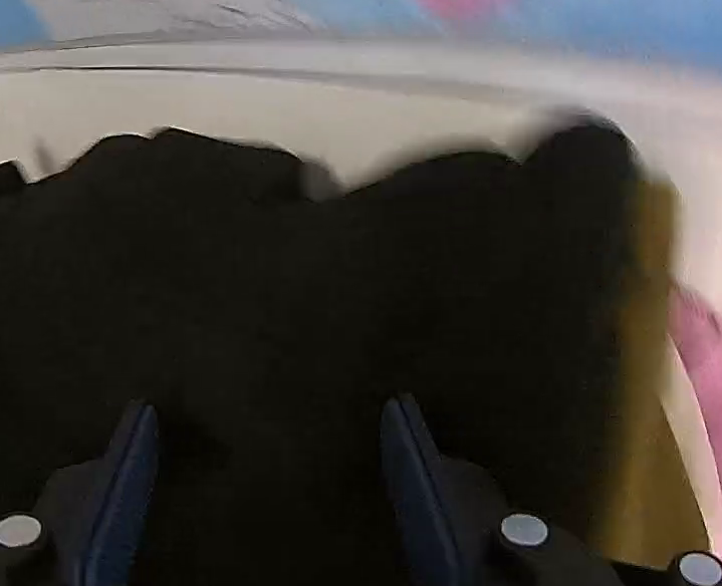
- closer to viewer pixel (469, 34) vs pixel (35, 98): Pixel (469, 34)
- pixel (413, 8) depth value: 17.4 centimeters
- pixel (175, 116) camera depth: 28.3 centimeters
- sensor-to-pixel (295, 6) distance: 19.6 centimeters
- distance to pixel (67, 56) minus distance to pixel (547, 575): 22.4 centimeters
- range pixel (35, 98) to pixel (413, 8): 29.3 centimeters
